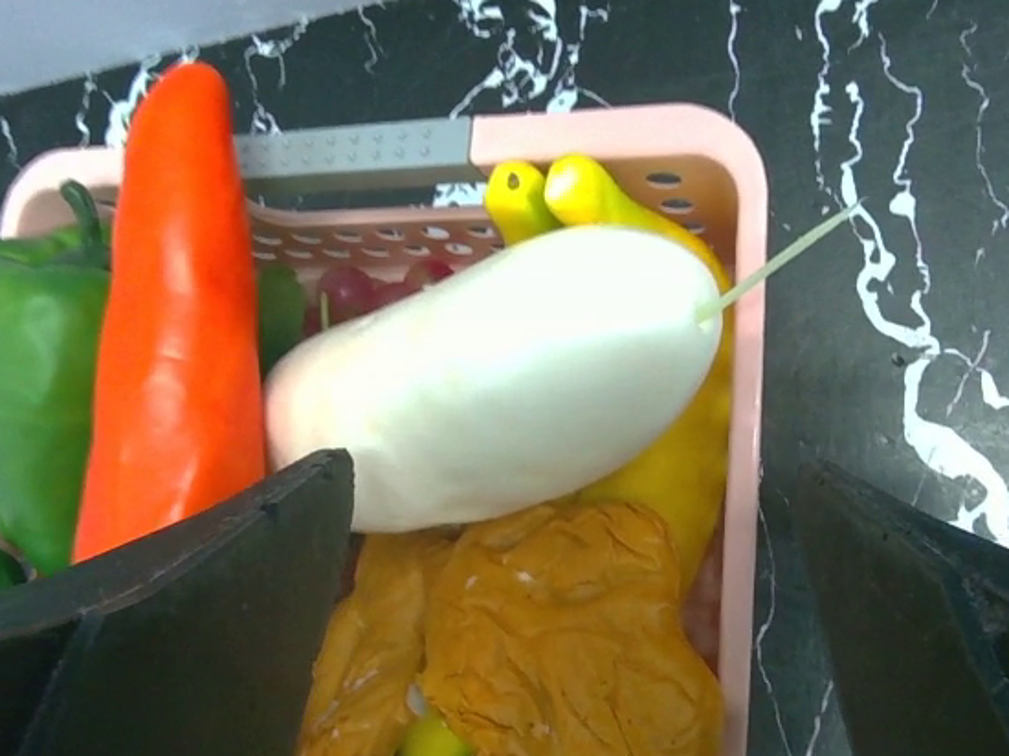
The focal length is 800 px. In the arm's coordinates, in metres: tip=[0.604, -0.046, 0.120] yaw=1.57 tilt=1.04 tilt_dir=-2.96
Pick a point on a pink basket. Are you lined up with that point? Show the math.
Pink basket: at (745, 391)
Spot straight below the gripper: (570, 474)
Offset right in the picture ≈ 0.031 m
Offset up in the picture ≈ 0.016 m
Picture right, in the arm's axes = (cos(yaw), sin(yaw)) = (cos(1.57), sin(1.57)) = (0.001, 1.000)
Picture up, in the arm's axes = (-sin(yaw), cos(yaw)) = (-1.000, 0.001)
Move = offset right × picture right + offset up × picture up = 0.031 × (0.001, 1.000) + 0.016 × (-1.000, 0.001) = (-0.016, 0.031) m
Target = tip + move = (0.604, -0.046) + (-0.016, 0.031) = (0.588, -0.015) m
Distance to move = √((-0.016)² + 0.031²) = 0.035 m
Lined up (within 0.02 m)? 0.035 ≥ 0.02, so no
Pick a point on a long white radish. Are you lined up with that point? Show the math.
Long white radish: at (498, 380)
Spot straight below the gripper: (570, 474)
Offset right in the picture ≈ -0.009 m
Offset up in the picture ≈ 0.016 m
Picture right, in the arm's axes = (cos(yaw), sin(yaw)) = (cos(1.57), sin(1.57)) = (0.001, 1.000)
Picture up, in the arm's axes = (-sin(yaw), cos(yaw)) = (-1.000, 0.001)
Move = offset right × picture right + offset up × picture up = -0.009 × (0.001, 1.000) + 0.016 × (-1.000, 0.001) = (-0.016, -0.009) m
Target = tip + move = (0.604, -0.046) + (-0.016, -0.009) = (0.588, -0.055) m
Distance to move = √((-0.016)² + (-0.009)²) = 0.018 m
Lined up (within 0.02 m)? 0.018 < 0.02, so yes
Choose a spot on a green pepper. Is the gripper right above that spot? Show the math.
Green pepper: at (4, 355)
Spot straight below the gripper: (570, 474)
Offset right in the picture ≈ -0.121 m
Offset up in the picture ≈ 0.025 m
Picture right, in the arm's axes = (cos(yaw), sin(yaw)) = (cos(1.57), sin(1.57)) = (0.001, 1.000)
Picture up, in the arm's axes = (-sin(yaw), cos(yaw)) = (-1.000, 0.001)
Move = offset right × picture right + offset up × picture up = -0.121 × (0.001, 1.000) + 0.025 × (-1.000, 0.001) = (-0.025, -0.121) m
Target = tip + move = (0.604, -0.046) + (-0.025, -0.121) = (0.579, -0.167) m
Distance to move = √((-0.025)² + (-0.121)²) = 0.124 m
Lined up (within 0.02 m)? 0.124 ≥ 0.02, so no
